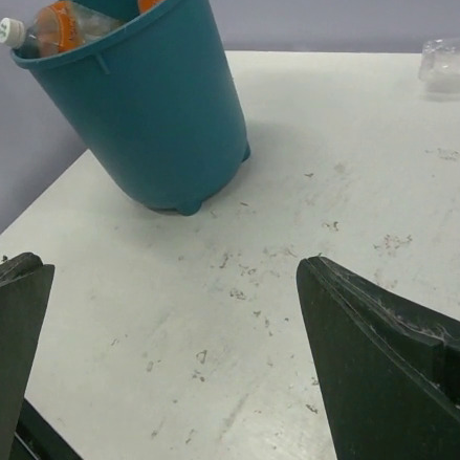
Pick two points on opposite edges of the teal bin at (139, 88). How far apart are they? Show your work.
Physical span ≈ 20.3 cm
Edges: (85, 142), (217, 32)
Apparent span = √((217 − 85)² + (142 − 32)²) = 172 px
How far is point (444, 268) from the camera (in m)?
0.433
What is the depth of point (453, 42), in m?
0.588
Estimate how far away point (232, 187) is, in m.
0.634
